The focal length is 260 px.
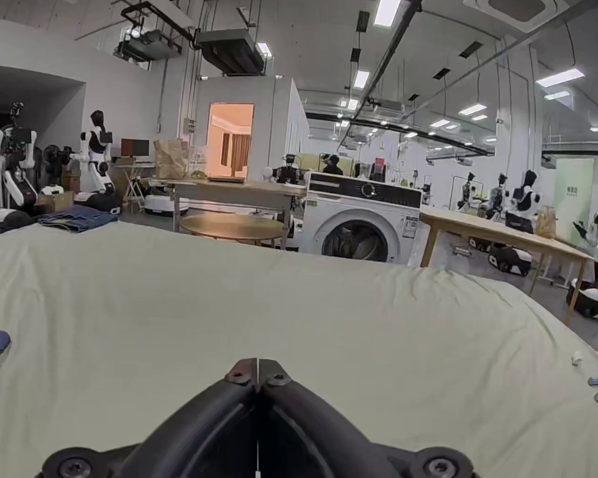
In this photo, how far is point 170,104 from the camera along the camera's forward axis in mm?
5060

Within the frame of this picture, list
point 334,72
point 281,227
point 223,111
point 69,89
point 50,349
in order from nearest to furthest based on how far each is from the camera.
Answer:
point 50,349, point 281,227, point 69,89, point 223,111, point 334,72

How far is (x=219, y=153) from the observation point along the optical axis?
659.8 cm

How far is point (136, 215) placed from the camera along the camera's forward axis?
3.387 m

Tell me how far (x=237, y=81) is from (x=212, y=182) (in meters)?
5.427

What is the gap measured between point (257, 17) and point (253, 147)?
12.060ft

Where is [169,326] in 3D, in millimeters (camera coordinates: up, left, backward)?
(-143, 206, -376)

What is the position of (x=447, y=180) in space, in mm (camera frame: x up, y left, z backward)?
(1690, -4388, -6938)

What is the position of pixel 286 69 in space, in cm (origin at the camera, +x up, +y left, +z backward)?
(544.0, 21.9, -740.5)

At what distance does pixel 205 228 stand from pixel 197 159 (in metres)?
0.519

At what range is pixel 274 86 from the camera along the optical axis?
5.562 meters

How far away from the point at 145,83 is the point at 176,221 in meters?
5.168

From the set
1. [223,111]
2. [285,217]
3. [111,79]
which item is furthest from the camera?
[223,111]

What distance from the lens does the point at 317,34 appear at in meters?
6.080

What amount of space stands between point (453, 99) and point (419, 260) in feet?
27.368

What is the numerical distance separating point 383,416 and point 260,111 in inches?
251.58

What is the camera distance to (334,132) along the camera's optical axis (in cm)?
764.3

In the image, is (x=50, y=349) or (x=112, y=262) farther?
(x=112, y=262)

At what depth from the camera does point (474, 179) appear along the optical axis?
583.6 cm

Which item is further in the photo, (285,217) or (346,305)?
(285,217)

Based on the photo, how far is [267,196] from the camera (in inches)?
56.69

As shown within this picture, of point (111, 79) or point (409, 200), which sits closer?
point (409, 200)

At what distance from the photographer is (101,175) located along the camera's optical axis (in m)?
2.877
